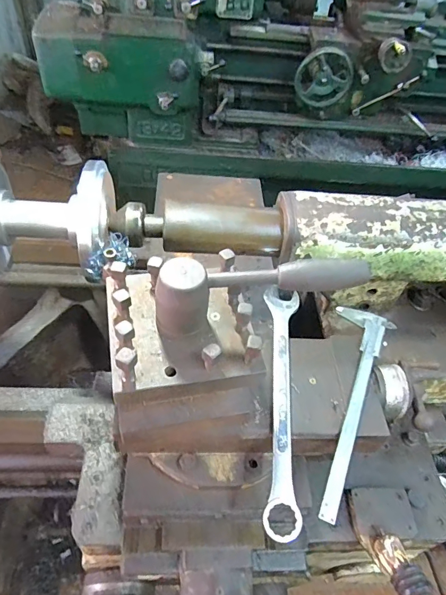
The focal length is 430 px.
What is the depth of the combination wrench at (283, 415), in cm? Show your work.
Edges: (278, 289), (276, 542)
Actual size across the view ≈ 30.0 cm
Size in pixels = √((278 − 276)² + (542 − 289)²) = 253 px
Distance = focal length × actual size / size in pixels = 430 × 30.0 / 253 = 51.0 cm
